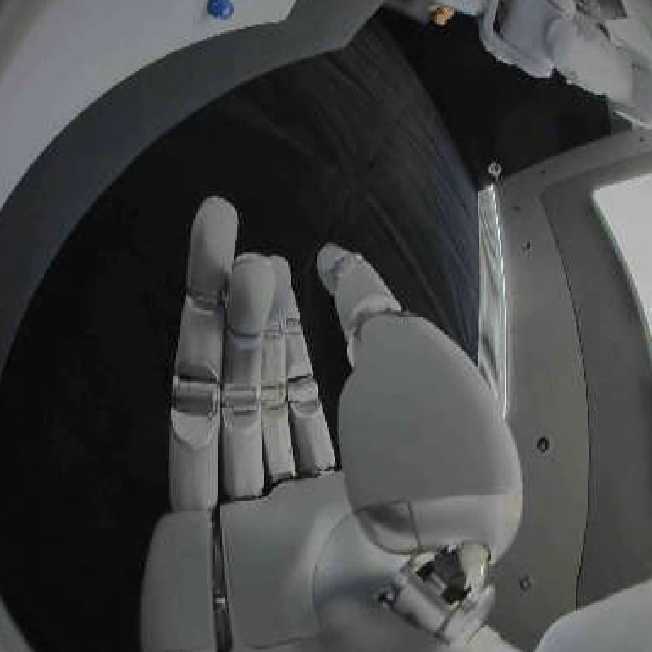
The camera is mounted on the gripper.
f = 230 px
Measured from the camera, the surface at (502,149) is 2.015 metres away.
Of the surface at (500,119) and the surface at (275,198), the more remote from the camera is the surface at (500,119).
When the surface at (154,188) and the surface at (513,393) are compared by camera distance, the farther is the surface at (513,393).
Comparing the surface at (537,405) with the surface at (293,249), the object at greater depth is the surface at (537,405).
